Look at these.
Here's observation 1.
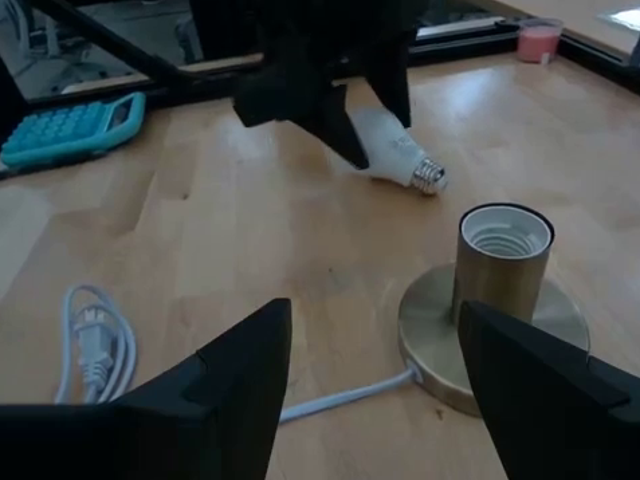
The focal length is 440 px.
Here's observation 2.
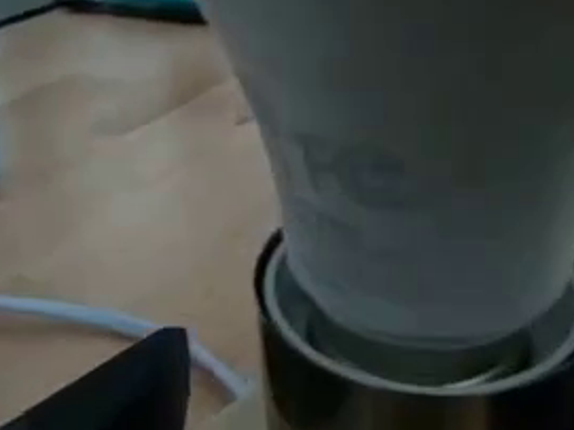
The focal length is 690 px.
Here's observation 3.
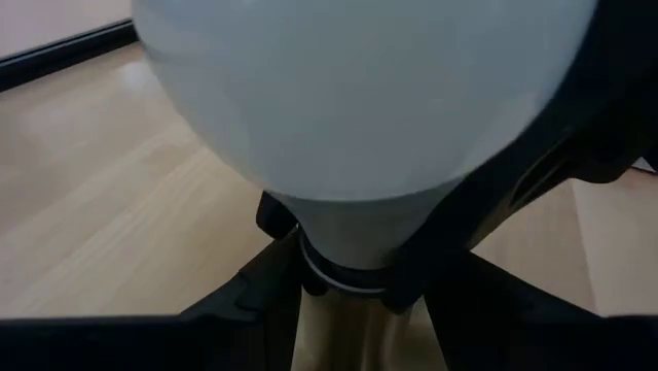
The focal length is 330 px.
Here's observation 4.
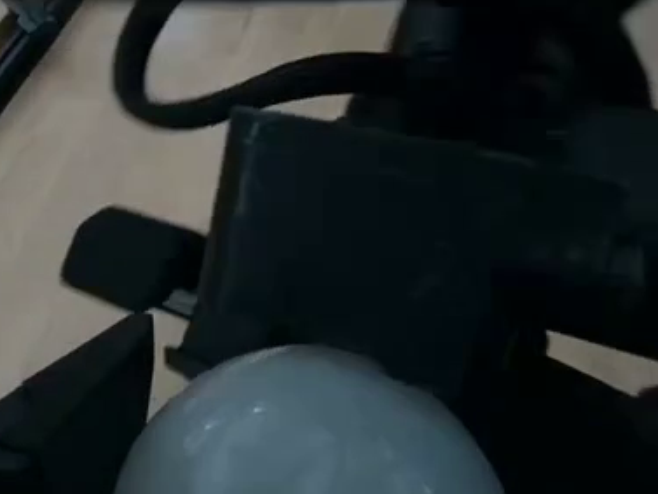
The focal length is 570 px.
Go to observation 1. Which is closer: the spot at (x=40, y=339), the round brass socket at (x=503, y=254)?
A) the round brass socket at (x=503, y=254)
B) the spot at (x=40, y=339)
A
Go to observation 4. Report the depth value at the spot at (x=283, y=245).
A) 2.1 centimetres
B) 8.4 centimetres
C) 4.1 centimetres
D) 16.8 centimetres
B
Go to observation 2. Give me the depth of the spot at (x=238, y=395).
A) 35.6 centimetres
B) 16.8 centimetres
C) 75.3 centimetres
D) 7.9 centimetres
B
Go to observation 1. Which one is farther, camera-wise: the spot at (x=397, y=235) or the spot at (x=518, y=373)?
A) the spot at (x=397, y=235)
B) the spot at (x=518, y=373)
A
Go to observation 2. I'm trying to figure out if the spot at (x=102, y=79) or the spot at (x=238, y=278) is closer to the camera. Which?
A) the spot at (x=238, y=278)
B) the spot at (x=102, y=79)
A
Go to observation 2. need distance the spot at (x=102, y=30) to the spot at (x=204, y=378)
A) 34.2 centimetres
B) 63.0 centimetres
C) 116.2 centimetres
A
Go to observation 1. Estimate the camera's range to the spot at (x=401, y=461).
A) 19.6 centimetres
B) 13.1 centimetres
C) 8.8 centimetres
A
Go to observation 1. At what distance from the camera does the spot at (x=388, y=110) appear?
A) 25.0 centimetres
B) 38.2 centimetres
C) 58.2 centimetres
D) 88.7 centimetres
B
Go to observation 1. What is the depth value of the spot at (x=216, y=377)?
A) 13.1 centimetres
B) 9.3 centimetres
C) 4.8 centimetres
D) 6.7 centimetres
D
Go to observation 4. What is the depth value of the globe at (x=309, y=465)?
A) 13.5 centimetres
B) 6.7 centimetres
B
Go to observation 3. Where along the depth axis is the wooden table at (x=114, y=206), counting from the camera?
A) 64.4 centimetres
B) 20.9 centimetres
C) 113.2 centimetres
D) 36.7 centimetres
B
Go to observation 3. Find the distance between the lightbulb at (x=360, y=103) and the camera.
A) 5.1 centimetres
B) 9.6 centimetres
A
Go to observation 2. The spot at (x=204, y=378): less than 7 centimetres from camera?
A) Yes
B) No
B
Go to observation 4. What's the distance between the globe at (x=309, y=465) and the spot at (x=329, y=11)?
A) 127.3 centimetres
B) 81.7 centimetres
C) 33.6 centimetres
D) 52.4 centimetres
C
